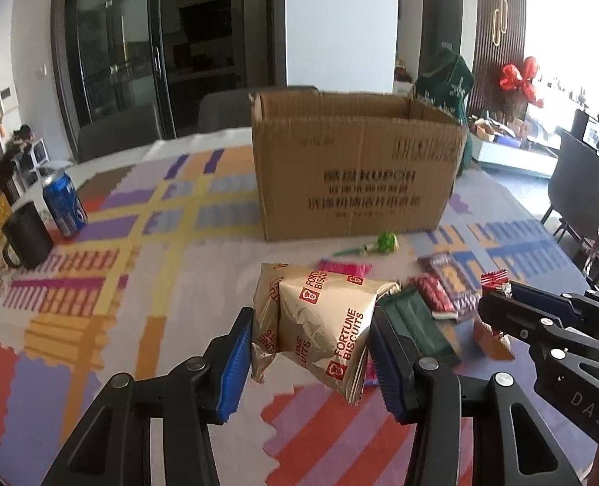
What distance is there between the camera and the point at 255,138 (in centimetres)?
23.3

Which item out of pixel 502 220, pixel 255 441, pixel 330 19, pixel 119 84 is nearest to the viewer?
pixel 255 441

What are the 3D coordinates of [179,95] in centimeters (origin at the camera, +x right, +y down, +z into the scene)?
(-156.1, -189.4, 280.9)

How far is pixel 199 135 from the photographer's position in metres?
0.69

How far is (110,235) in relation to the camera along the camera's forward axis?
0.35m

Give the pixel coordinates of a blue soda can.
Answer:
(64,206)

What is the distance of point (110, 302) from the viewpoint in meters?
0.25

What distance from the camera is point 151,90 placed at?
1.37m

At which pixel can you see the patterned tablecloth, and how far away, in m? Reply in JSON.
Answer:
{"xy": [97, 298], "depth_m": 0.257}

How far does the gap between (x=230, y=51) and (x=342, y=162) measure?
11.681 ft

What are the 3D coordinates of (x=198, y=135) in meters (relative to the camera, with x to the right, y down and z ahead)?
(-0.292, -0.307, 0.686)

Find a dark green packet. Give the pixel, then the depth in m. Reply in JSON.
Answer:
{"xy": [419, 324], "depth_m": 0.215}

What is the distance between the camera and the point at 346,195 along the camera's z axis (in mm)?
283

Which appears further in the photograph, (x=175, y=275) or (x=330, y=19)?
(x=330, y=19)

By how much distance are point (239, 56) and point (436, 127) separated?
1.60 m

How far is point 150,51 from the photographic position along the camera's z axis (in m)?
1.09

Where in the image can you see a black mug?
[27,235]

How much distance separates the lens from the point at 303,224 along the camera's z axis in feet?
1.01

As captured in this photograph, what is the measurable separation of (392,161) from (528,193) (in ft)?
9.00

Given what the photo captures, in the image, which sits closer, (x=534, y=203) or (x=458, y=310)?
(x=458, y=310)

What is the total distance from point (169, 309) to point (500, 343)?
314 millimetres
